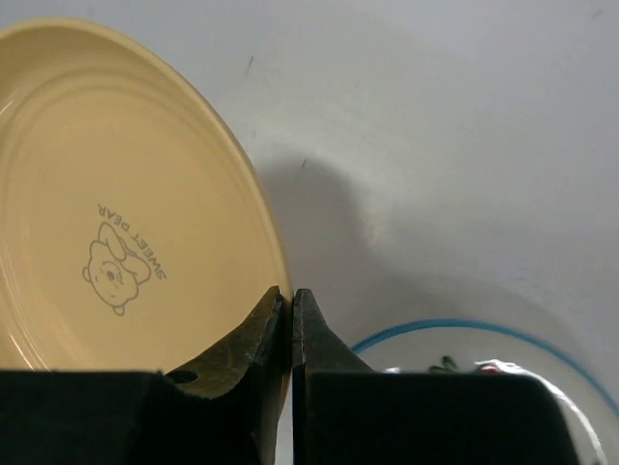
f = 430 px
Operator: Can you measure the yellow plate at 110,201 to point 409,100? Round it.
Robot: ~8 inches
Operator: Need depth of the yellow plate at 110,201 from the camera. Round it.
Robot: ~7 inches
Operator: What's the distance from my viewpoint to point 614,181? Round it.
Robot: ~10 inches
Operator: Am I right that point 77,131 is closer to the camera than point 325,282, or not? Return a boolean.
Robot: true
